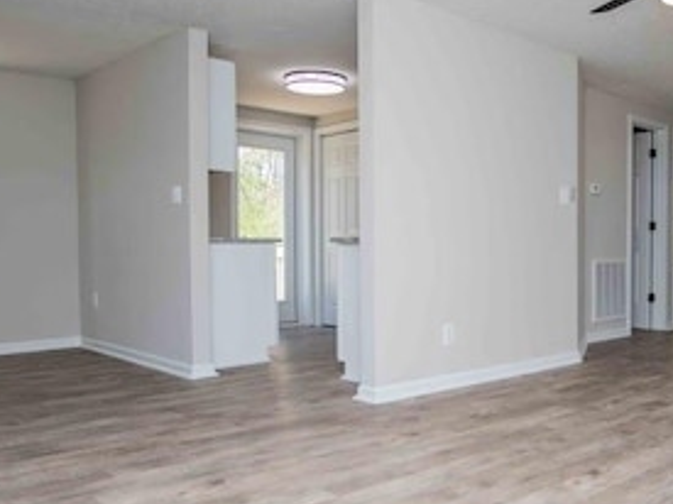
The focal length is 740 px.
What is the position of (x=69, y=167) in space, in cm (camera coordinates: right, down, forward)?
(-220, -70, 692)

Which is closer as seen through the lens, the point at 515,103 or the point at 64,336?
the point at 515,103

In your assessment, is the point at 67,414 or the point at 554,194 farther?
the point at 554,194

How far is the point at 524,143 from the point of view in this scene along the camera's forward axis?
198 inches

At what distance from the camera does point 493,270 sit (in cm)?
484

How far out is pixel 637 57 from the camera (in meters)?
5.28

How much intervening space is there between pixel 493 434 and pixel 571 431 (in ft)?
1.25

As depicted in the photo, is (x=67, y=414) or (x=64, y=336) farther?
(x=64, y=336)

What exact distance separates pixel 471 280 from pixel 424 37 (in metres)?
1.50

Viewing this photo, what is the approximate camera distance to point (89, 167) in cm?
673

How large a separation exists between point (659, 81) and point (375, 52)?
3.13 meters

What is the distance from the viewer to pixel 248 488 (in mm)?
2821

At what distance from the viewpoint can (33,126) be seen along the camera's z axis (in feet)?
22.2

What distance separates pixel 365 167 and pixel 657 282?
4.46 m

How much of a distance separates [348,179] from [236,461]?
4.94 m

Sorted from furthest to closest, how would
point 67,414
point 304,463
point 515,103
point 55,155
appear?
point 55,155
point 515,103
point 67,414
point 304,463

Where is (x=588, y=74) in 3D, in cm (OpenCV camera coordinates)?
(209, -146, 594)

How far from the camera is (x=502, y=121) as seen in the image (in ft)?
16.1

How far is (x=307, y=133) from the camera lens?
812 centimetres

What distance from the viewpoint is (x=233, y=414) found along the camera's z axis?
4.07 meters

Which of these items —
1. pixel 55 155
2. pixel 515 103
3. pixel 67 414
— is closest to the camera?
pixel 67 414

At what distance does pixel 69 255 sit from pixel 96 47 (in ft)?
6.47

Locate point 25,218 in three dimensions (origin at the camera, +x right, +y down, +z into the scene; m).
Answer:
(-2.49, -0.25, 6.75)
